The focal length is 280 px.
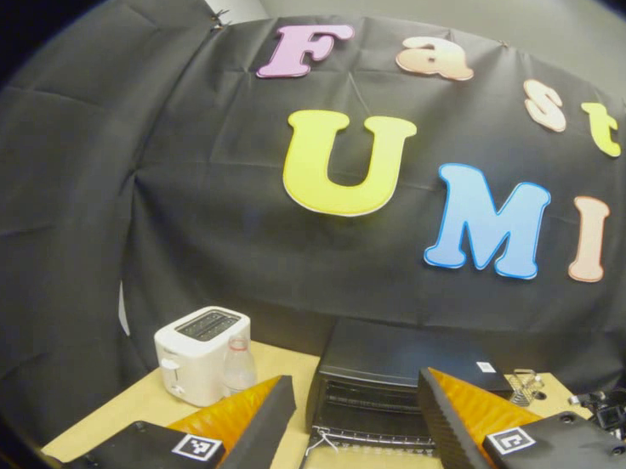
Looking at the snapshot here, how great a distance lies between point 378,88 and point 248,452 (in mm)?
913

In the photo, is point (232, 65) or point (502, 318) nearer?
point (502, 318)

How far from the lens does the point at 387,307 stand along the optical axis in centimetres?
68.8

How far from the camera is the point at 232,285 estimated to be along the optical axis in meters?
0.776

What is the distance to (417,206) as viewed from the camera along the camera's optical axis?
67.5 cm

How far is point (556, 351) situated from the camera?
553 mm

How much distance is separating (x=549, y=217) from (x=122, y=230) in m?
1.302

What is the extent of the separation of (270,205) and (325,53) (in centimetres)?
64.0

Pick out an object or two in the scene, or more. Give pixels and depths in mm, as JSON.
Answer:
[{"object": "white toaster", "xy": [200, 353], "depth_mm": 423}, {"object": "black electric oven", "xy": [389, 365], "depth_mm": 394}, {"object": "small bottle", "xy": [238, 370], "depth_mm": 400}]

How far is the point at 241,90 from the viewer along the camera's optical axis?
0.771m

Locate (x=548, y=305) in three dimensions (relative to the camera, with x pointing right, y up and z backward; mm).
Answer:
(707, -231, -568)

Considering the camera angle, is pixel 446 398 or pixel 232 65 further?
pixel 232 65

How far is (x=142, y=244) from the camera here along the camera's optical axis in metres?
0.779

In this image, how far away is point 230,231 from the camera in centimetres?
75.8

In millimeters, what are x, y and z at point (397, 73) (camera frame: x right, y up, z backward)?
(246, 597, -700)

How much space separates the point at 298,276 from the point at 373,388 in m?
0.427

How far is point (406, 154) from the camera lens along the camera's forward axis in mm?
691

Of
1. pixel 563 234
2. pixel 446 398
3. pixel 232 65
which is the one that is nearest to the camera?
pixel 446 398
